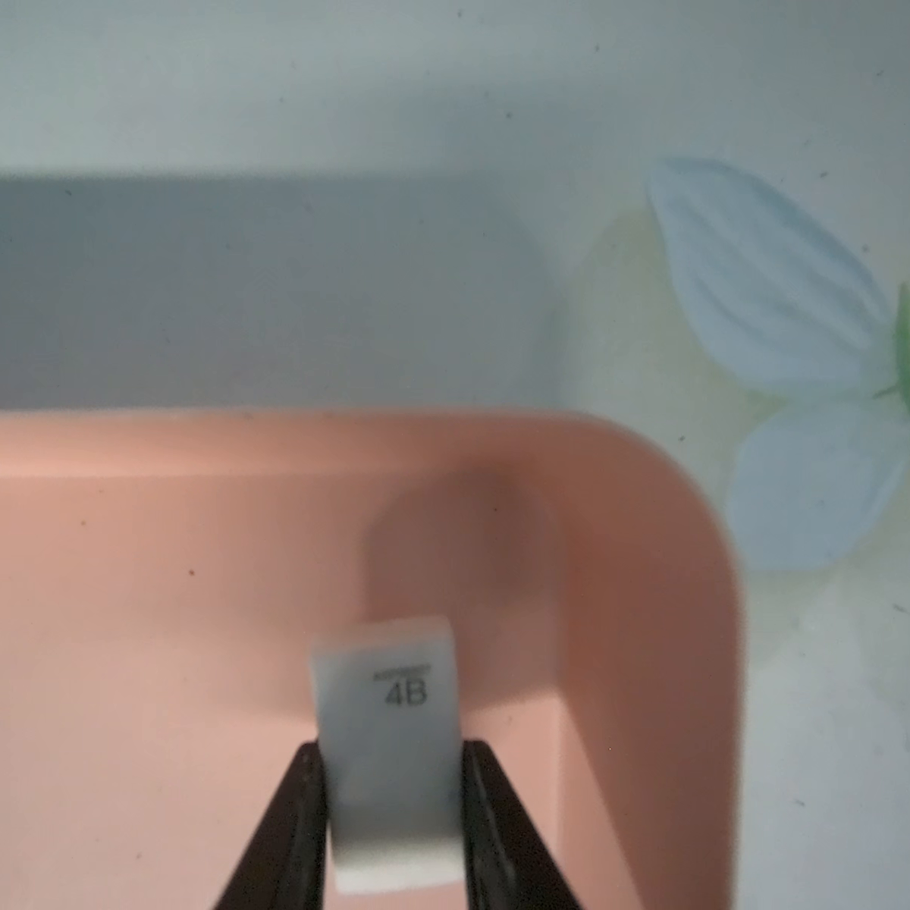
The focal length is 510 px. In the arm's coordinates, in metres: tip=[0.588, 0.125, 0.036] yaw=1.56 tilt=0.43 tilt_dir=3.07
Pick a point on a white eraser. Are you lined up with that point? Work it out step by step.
White eraser: at (387, 706)
Spot straight below the gripper: (382, 761)
Error right in the image ≈ 0.001 m
Error up in the image ≈ 0.014 m
Image right, in the arm's axes = (cos(yaw), sin(yaw)) = (cos(1.56), sin(1.56)) = (0.011, 1.000)
Image up, in the arm's axes = (-sin(yaw), cos(yaw)) = (-1.000, 0.011)
Move = error right × image right + error up × image up = 0.001 × (0.011, 1.000) + 0.014 × (-1.000, 0.011) = (-0.014, 0.001) m
Goal = tip + move = (0.588, 0.125) + (-0.014, 0.001) = (0.574, 0.126) m
Length of the move = √((-0.014)² + 0.001²) = 0.014 m
Lined up (within 0.02 m)? 0.014 < 0.02, so yes
